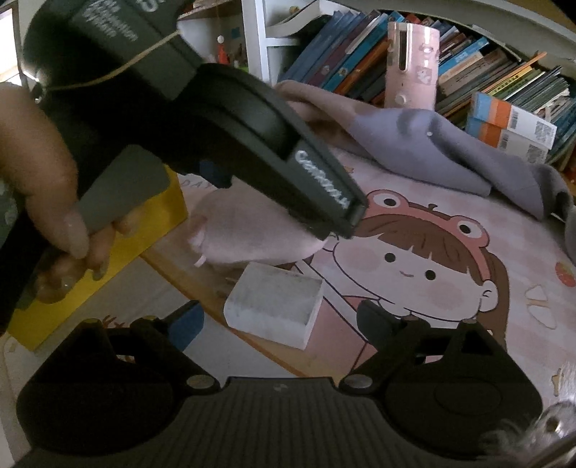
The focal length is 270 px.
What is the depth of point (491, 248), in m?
0.205
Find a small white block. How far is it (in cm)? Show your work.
Pixel: (274, 304)
Opposite edges: (232, 290), (317, 316)
Size in the image = sqrt((317 - 232)**2 + (316 - 290)**2) = 89 px
True size ~ 5.3 cm
Distance from the camera = focal length * true size / size in the image = 270 * 5.3 / 89 = 16.1 cm
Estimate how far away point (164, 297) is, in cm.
19.4
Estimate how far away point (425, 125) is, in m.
0.284
